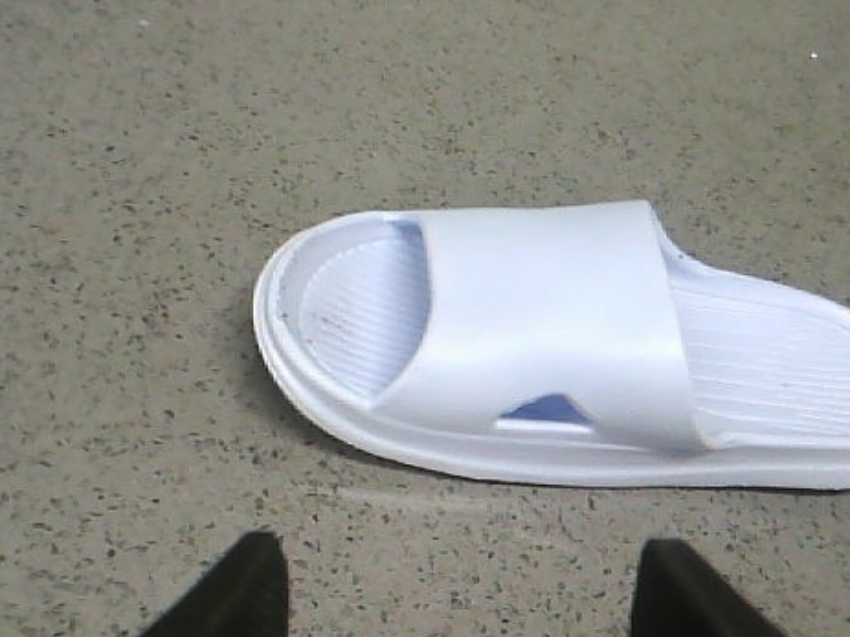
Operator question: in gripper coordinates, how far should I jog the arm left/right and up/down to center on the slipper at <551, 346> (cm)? Right by 2.7 cm; down by 2.2 cm
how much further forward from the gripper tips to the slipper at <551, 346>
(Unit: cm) 14.9 cm
